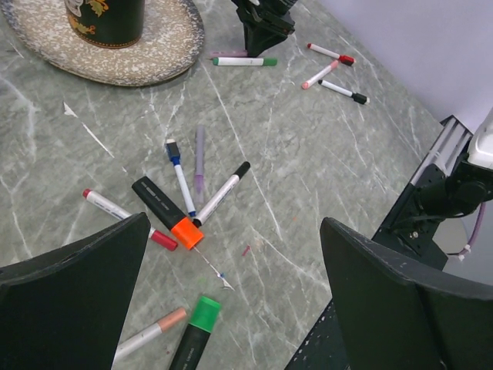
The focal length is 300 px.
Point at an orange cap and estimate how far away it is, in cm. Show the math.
Pixel: (186, 231)
Endpoints: (178, 223), (197, 243)
Apparent size = sqrt((197 - 178)^2 + (243 - 223)^2) = 28 px
Actual size: about 3.3 cm
Distance = focal length * actual size / apparent size = 300 * 3.3 / 28 = 35.4 cm
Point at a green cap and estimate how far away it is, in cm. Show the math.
Pixel: (208, 308)
Endpoints: (195, 309), (215, 318)
Apparent size = sqrt((215 - 195)^2 + (318 - 309)^2) = 22 px
Actual size: about 2.5 cm
Distance = focal length * actual size / apparent size = 300 * 2.5 / 22 = 34.1 cm
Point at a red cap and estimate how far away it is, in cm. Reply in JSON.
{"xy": [158, 237], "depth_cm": 35.3}
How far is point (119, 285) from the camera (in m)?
0.117
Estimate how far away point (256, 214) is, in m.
0.420
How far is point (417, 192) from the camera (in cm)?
53.3
